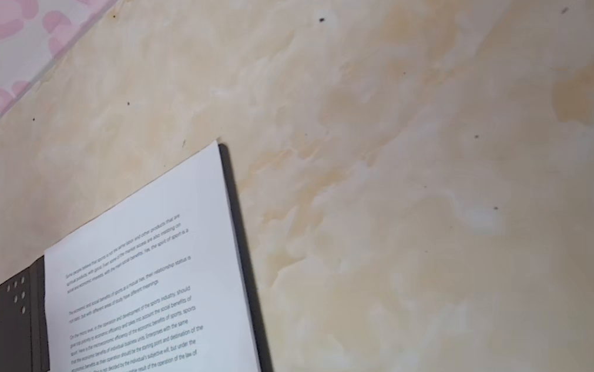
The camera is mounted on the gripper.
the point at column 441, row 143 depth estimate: 21 cm
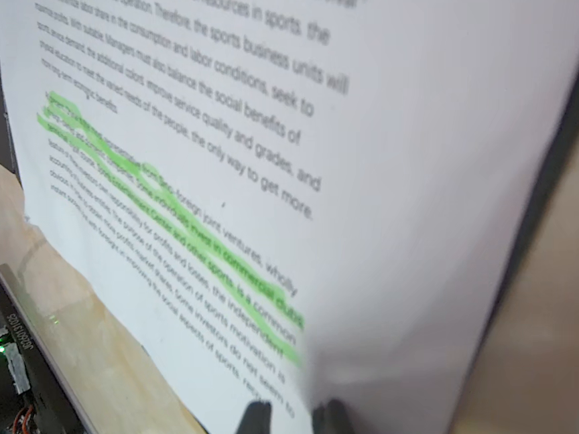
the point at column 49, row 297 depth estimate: 28 cm
